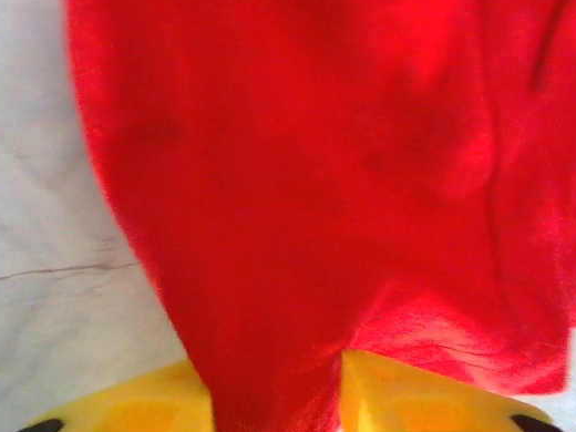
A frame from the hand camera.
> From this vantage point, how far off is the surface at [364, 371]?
7.8 centimetres
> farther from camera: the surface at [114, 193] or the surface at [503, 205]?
the surface at [503, 205]
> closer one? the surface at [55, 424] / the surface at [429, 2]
the surface at [55, 424]
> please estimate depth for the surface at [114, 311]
8.2 centimetres
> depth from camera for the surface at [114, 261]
7.9 centimetres
